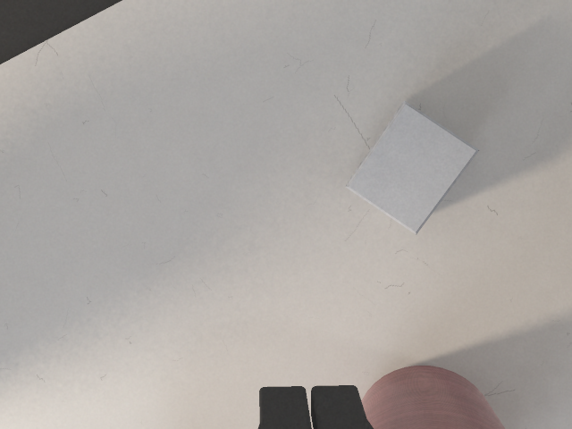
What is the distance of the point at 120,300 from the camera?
0.249 metres

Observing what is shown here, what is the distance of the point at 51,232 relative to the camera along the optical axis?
249mm

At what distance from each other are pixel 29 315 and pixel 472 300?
7.11 inches

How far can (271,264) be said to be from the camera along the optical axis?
23.7 cm

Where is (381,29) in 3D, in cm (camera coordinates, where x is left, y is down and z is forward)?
(-3.3, -6.5, 21.7)

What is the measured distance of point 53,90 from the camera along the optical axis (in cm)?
23.9

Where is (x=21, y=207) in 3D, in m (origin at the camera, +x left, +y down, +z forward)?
(0.109, -0.003, 0.249)

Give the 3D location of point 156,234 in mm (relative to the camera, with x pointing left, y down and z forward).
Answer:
(51, 8, 242)

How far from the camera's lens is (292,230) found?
23.4 cm

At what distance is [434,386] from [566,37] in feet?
0.412

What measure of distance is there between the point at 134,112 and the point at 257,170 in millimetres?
53

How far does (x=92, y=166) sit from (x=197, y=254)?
55 millimetres

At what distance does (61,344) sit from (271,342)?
91 mm

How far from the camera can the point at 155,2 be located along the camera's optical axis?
0.745 feet

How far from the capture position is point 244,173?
0.764 feet

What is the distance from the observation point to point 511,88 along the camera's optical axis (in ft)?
0.701

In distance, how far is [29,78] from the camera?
0.786 feet
